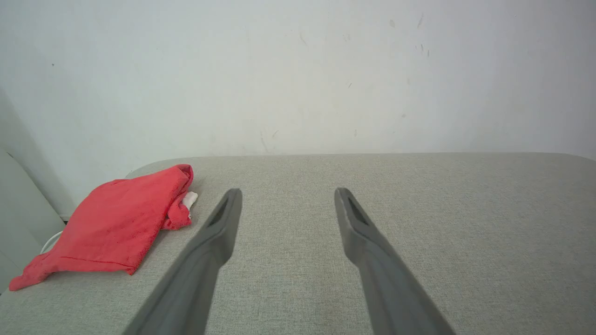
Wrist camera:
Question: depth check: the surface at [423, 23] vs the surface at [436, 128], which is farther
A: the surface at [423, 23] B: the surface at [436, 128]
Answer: B: the surface at [436, 128]

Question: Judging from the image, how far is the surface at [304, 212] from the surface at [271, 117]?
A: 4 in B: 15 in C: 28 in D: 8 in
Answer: B: 15 in

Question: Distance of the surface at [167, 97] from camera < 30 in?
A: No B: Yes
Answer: B: Yes

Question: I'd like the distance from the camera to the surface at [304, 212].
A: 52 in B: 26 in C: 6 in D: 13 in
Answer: D: 13 in

